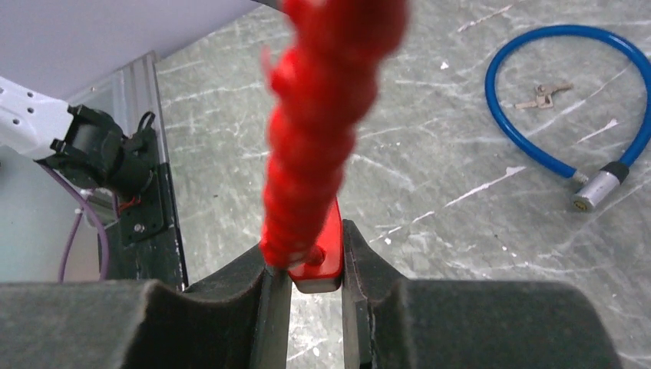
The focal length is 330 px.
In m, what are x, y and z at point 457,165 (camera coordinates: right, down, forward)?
(0.151, -0.021, 0.399)

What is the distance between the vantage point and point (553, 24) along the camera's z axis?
442 mm

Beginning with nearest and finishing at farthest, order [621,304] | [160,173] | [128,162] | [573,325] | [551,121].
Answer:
[573,325]
[621,304]
[551,121]
[128,162]
[160,173]

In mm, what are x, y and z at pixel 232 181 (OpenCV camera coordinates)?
(-142, -3, 479)

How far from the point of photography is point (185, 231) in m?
0.466

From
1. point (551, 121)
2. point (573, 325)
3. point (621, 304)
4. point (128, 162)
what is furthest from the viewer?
point (128, 162)

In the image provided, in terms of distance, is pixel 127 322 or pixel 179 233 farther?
pixel 179 233

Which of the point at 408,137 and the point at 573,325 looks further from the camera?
the point at 408,137

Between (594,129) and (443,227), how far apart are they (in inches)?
8.07

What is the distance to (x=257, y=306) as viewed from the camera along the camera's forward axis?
7.5 cm

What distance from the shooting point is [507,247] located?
1.142ft

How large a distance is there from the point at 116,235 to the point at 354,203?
1.179 ft

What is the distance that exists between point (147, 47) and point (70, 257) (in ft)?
1.346

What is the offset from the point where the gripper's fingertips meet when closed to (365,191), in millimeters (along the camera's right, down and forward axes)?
(48, -8, 268)

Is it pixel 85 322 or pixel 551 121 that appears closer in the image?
pixel 85 322

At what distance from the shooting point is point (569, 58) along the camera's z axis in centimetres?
41.6

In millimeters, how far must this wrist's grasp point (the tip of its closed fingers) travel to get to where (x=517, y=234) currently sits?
288

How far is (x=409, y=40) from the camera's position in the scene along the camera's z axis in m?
0.498

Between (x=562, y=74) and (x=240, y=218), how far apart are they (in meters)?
0.451

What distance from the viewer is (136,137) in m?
0.552

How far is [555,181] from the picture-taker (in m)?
0.362

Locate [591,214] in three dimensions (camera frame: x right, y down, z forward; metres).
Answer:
(0.268, 0.033, 0.340)

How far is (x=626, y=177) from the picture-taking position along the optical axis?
34.4cm

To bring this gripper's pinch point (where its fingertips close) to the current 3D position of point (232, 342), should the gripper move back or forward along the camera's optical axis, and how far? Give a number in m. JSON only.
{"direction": "back", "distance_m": 0.092}

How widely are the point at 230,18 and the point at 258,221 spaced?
0.437 meters

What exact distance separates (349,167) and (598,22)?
0.372 meters

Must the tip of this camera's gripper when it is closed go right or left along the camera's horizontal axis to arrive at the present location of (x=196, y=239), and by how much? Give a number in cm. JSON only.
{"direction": "left", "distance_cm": 17.9}
